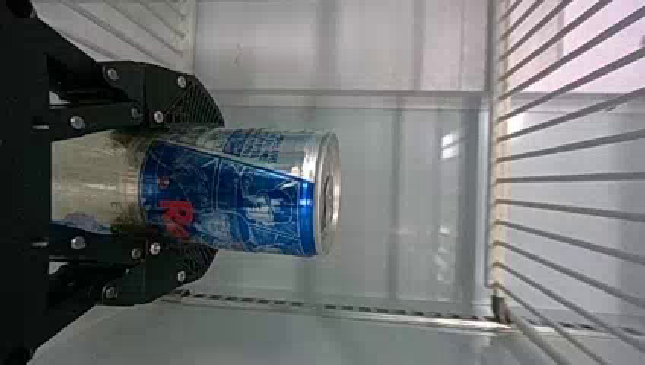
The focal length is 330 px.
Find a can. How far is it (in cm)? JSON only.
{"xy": [233, 189], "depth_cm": 12.2}
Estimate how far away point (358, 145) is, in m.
0.305
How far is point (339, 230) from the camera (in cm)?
30.5
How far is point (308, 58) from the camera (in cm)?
30.2
